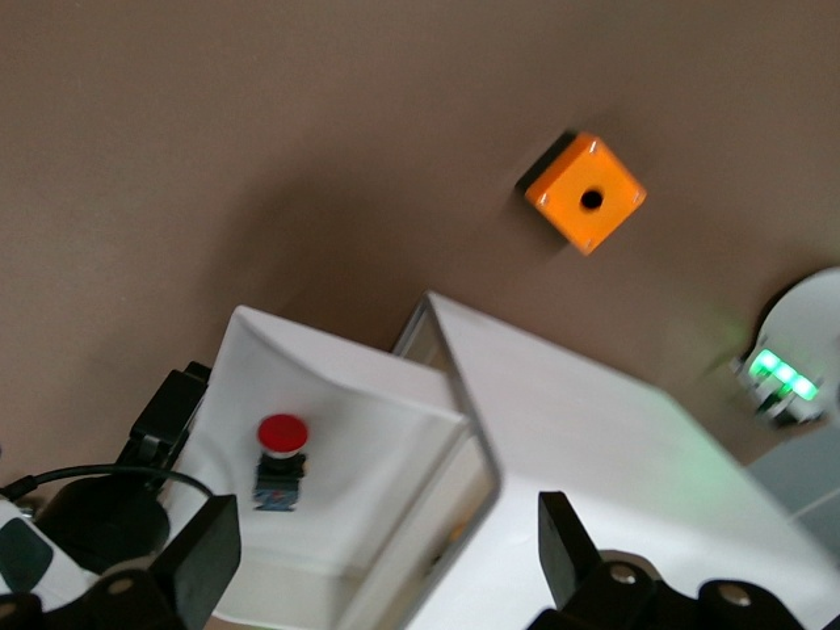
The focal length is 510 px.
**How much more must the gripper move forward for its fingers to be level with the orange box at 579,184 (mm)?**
298 millimeters

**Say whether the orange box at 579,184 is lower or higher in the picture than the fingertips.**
higher

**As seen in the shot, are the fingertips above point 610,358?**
no

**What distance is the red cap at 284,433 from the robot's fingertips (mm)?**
260 millimeters

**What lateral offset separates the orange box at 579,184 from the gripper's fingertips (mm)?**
right by 151 millimeters

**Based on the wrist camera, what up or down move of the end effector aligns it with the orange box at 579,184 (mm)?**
up by 143 millimeters

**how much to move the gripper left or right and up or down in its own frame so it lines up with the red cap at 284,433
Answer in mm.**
left by 97 millimeters and down by 60 millimeters

